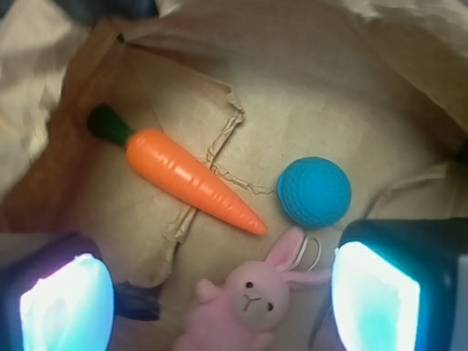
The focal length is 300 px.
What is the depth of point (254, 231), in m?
0.167
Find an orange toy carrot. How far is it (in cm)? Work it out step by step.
Location: (191, 176)
Edges: (94, 109), (258, 235)
Size in the image = √((258 - 94)² + (235 - 109)²) = 207 px
Physical size ≈ 12.7 cm
Depth = focal length · physical size / size in the image = 300 · 12.7 / 207 = 18.4 cm
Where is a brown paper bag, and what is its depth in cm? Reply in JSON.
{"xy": [366, 41], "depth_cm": 14.9}
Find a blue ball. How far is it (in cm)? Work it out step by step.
Location: (315, 192)
Edges: (288, 166), (341, 219)
Size in the image = √((341 - 288)² + (219 - 166)²) = 75 px
Physical size ≈ 4.1 cm
Depth = focal length · physical size / size in the image = 300 · 4.1 / 75 = 16.4 cm
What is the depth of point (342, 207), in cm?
16.3
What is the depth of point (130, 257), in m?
0.190
